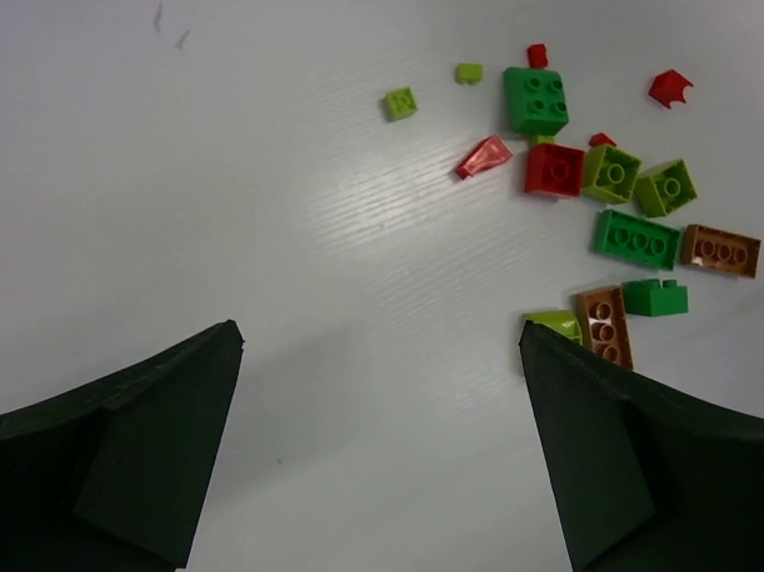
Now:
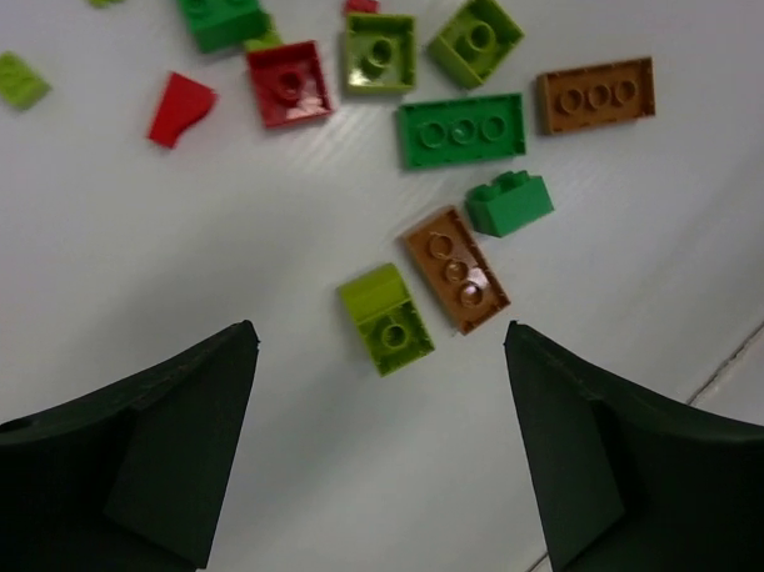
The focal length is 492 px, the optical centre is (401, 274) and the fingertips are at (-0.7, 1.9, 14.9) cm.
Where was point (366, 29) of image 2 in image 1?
[612, 156]
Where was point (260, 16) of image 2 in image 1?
[562, 126]
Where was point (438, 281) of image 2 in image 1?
[589, 335]
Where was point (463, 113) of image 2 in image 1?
[642, 229]
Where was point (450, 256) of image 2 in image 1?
[605, 321]
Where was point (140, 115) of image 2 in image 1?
[454, 152]
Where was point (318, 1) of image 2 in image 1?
[581, 130]
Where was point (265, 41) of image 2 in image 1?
[549, 140]
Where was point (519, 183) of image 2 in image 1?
[670, 285]
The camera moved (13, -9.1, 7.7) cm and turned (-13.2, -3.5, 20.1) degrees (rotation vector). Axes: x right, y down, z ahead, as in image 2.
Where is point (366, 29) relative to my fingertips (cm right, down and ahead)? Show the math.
Match in image 1: (612, 156)
Lens distortion: small
With the camera's turn undone = (612, 156) rotated by (13.2, 3.5, -20.1) degrees = (590, -60)
Shift in x = 590 - 366 = 224 px
Pixels from centre = 590 - 401 = 189 px
Depth = (focal length · move right - pixels from centre · move ahead) / shift = (492 · 13 - 189 · 7.7) / 224 = (6396 - 1455.3) / 224 = 4940.7 / 224 = 22.1 cm
Right of the camera = (x - centre x) · depth / focal length = (366 - 401) · 22.1 / 492 = -1.6 cm
Down from the camera = (y - centre y) · depth / focal length = (29 - 274) · 22.1 / 492 = -11.0 cm
From the fingertips = (right, down, depth) - fingertips = (-1.6, -11.0, 22.1) - (-0.7, 1.9, 14.9) = (-0.9, -12.9, 7.2) cm
Between the fingers? no
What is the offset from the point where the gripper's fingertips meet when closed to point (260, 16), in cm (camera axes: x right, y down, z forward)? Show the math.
Match in image 1: (562, 126)
Lens distortion: small
With the camera's turn undone = (562, 126) rotated by (13.2, 3.5, -20.1) degrees = (526, -73)
Shift in x = 526 - 260 = 266 px
Pixels from centre = 526 - 401 = 125 px
Depth = (focal length · move right - pixels from centre · move ahead) / shift = (492 · 13 - 125 · 7.7) / 266 = (6396 - 962.5) / 266 = 5433.5 / 266 = 20.4 cm
Right of the camera ≈ -5.9 cm
Down from the camera ≈ -10.8 cm
From the fingertips = (right, down, depth) - fingertips = (-5.9, -10.8, 20.4) - (-0.7, 1.9, 14.9) = (-5.2, -12.7, 5.5) cm
Between the fingers? no
